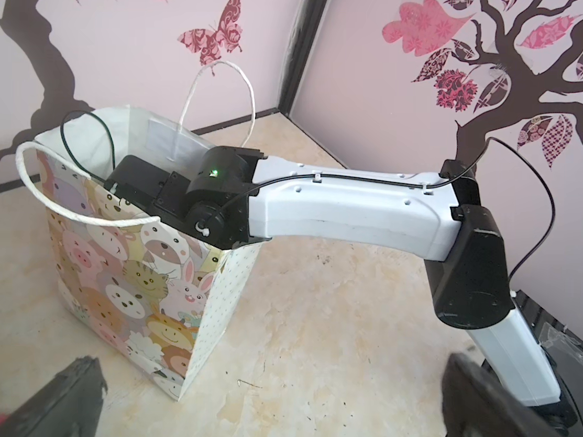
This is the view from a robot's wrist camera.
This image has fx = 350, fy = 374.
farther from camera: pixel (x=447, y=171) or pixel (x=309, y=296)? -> Probably pixel (x=309, y=296).
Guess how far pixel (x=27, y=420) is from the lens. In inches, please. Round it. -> Roughly 3 inches.
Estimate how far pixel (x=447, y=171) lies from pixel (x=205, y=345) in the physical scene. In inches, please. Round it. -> 13 inches or so.
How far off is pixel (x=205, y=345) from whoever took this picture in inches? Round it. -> Somewhere near 17 inches.
